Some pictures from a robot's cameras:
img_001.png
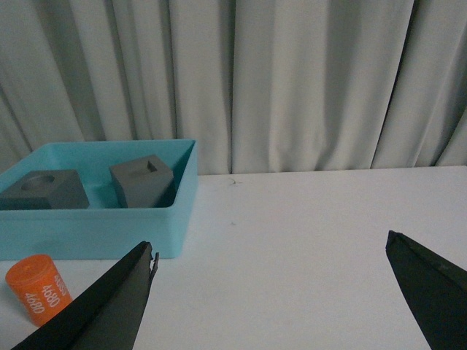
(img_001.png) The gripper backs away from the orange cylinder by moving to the right.
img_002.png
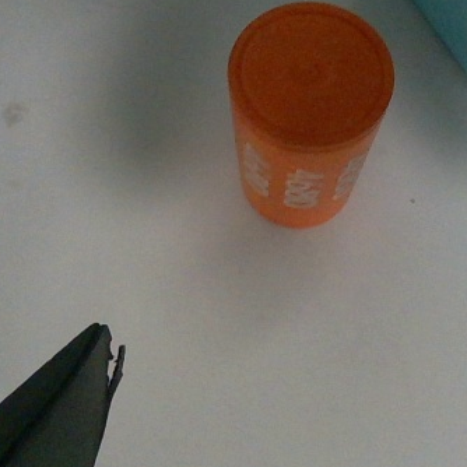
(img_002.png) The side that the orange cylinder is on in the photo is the right.
